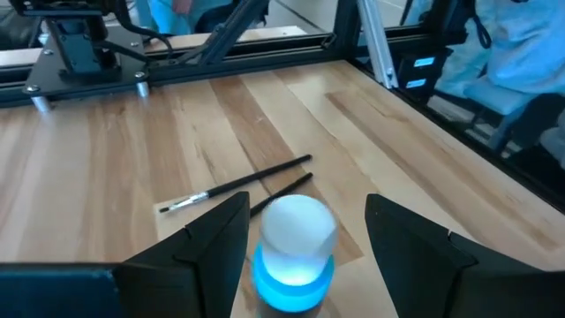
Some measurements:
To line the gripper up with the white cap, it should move 5 mm left and 2 mm down.
